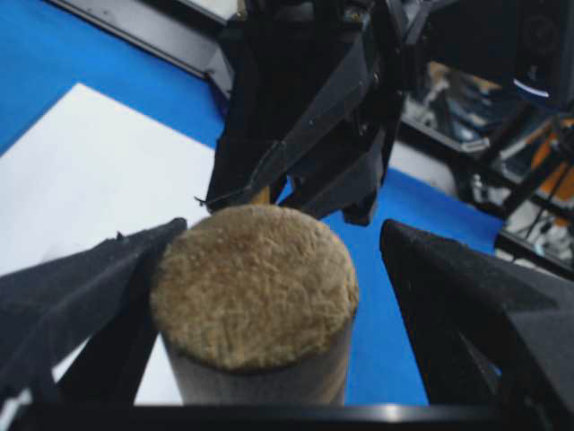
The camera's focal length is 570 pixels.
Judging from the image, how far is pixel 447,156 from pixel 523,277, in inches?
29.2 inches
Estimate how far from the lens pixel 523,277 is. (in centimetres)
10.8 centimetres
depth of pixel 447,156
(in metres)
0.817 metres
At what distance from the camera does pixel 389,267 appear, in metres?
0.157 metres
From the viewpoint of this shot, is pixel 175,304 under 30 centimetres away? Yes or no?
yes
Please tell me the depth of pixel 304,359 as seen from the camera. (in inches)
3.8 inches
